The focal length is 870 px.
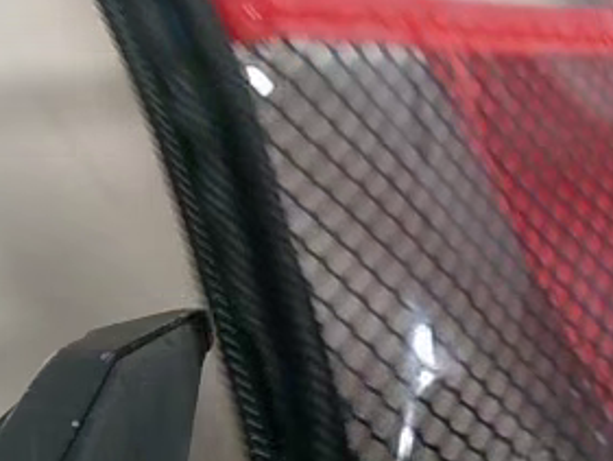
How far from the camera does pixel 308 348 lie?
95 millimetres

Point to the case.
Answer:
(537,396)

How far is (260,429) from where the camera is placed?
0.303 ft

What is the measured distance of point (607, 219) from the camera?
13.9 cm

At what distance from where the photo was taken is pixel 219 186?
0.097 metres

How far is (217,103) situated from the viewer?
100mm

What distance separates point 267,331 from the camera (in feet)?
0.307

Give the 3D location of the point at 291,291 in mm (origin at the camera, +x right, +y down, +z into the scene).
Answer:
(-1, 7, 96)

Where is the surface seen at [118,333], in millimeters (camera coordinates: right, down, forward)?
(-18, 10, 89)

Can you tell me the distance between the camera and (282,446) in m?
0.092

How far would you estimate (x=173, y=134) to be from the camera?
98mm
